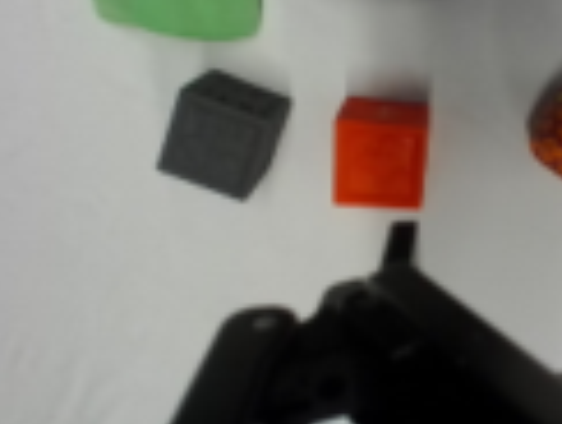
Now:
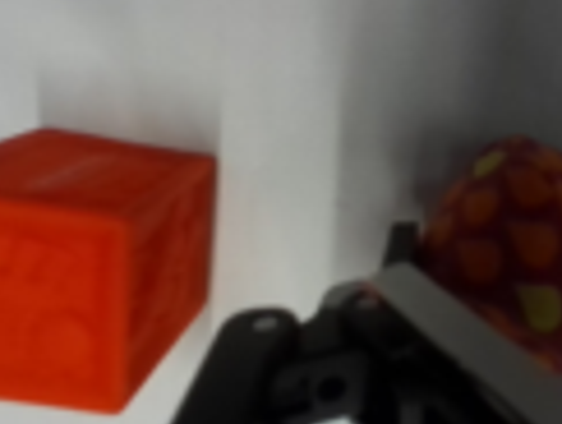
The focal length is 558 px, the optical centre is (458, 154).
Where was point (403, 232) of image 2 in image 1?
[530, 124]
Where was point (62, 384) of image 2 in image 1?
[396, 199]
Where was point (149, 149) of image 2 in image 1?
[400, 102]
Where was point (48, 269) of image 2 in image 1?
[394, 150]
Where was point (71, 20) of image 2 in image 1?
[363, 46]
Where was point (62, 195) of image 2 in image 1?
[393, 121]
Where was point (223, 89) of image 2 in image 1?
[432, 71]
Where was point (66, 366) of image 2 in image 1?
[398, 190]
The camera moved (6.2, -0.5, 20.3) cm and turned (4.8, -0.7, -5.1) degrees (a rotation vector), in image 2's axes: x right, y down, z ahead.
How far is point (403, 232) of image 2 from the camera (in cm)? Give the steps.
Match in image 1: (530, 124)
Lens distortion: small
Without the rotation = (530, 124) rotated by (-4.8, 0.7, 5.1) degrees = (537, 178)
Parallax in x = 537 - 403 = 134 px
Pixels from centre = 537 - 458 = 79 px
Depth = (focal length * move right - pixels from centre * move ahead) / parallax = (558 * 6.2 - 79 * 20.3) / 134 = (3459.6 - 1603.7) / 134 = 1855.9 / 134 = 13.9 cm
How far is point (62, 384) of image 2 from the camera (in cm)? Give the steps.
Match in image 1: (396, 199)
Lens distortion: small
Without the rotation = (396, 199) rotated by (-4.8, 0.7, 5.1) degrees = (396, 241)
Parallax in x = 396 - 62 = 334 px
Pixels from centre = 396 - 458 = -62 px
Depth = (focal length * move right - pixels from centre * move ahead) / parallax = (558 * 6.2 - (-62) * 20.3) / 334 = (3459.6 - (-1258.6)) / 334 = 4718.2 / 334 = 14.1 cm
